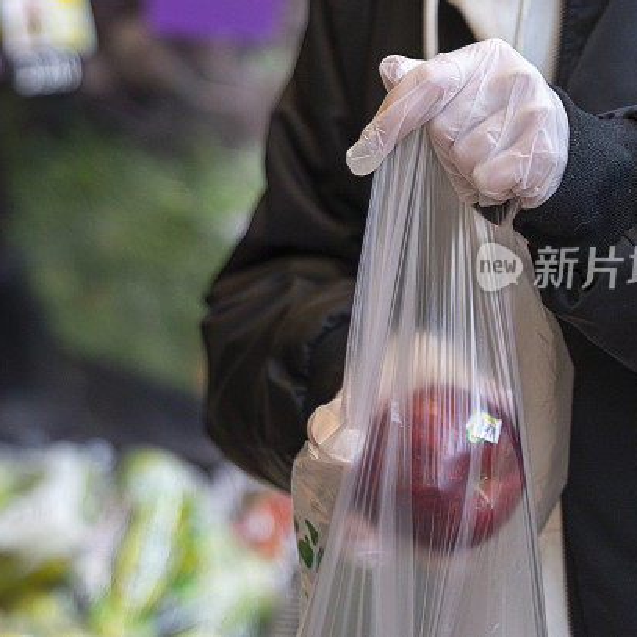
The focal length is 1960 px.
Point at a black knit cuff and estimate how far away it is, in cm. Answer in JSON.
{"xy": [595, 183], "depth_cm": 111.7}
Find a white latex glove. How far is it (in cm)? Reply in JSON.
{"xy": [475, 122], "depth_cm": 112.7}
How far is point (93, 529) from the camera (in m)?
2.275
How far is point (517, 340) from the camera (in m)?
1.246
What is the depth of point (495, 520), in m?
1.199
